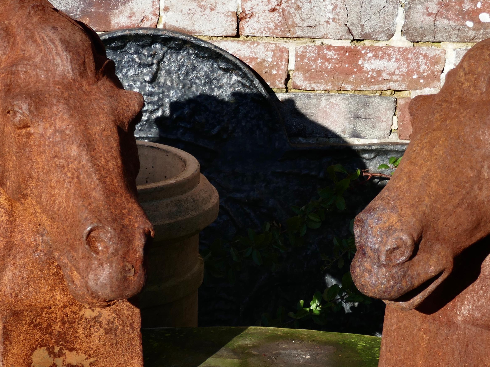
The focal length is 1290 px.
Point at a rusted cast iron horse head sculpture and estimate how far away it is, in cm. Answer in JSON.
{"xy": [44, 219], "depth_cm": 122.4}
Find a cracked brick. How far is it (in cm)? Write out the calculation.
Location: (318, 15)
Opposite edges: (243, 13), (395, 18)
Apparent size = sqrt((395 - 243)^2 + (18 - 13)^2) = 152 px
True size ≈ 22.5 cm
Distance from the camera = focal length * true size / apparent size = 1290 * 22.5 / 152 = 191.0 cm
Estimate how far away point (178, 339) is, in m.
1.510
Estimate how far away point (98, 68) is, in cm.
124.5
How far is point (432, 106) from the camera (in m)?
1.232
